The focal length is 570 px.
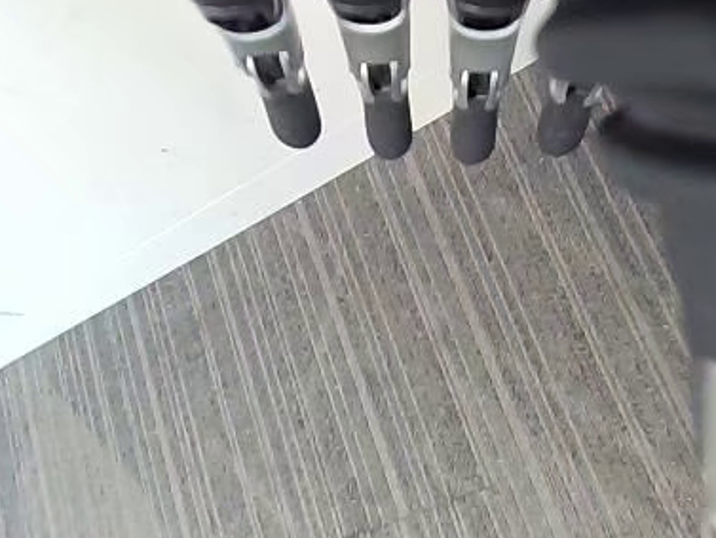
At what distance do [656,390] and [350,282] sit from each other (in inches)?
13.66

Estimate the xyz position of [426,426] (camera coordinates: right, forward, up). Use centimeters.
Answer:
(7.5, 62.5, -16.7)

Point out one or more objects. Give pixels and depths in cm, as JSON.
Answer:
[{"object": "grey floor", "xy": [413, 415], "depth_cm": 63.3}]

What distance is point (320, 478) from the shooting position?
2.224 ft

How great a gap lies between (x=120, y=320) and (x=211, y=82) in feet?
1.53

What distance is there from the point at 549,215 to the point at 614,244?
0.07 m

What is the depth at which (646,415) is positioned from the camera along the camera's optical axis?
51.4 centimetres

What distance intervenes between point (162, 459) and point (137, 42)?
1.774ft

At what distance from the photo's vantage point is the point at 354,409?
66.7 centimetres

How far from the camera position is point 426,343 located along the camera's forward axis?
63.0 centimetres

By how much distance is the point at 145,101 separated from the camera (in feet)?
1.54

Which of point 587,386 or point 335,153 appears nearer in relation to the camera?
point 587,386

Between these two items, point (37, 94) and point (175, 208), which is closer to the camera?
point (37, 94)

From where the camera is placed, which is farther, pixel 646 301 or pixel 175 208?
pixel 175 208

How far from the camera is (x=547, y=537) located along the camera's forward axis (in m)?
0.55

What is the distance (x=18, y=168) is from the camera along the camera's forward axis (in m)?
0.52

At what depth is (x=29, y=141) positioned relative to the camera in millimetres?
485

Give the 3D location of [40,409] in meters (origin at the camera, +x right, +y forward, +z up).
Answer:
(-0.416, 0.888, -0.184)
